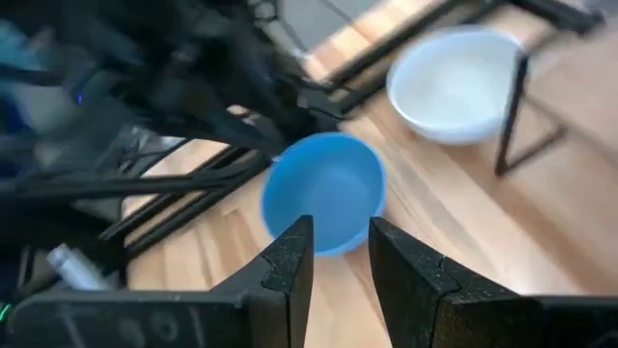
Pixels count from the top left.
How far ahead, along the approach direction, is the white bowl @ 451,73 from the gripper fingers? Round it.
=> 14 inches
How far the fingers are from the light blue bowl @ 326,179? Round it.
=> 13 inches
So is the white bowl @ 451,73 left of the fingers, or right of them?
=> right
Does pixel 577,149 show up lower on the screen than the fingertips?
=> no
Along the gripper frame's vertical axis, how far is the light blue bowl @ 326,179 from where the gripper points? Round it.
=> down by 4 inches
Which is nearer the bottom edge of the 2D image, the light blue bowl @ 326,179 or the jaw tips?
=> the jaw tips
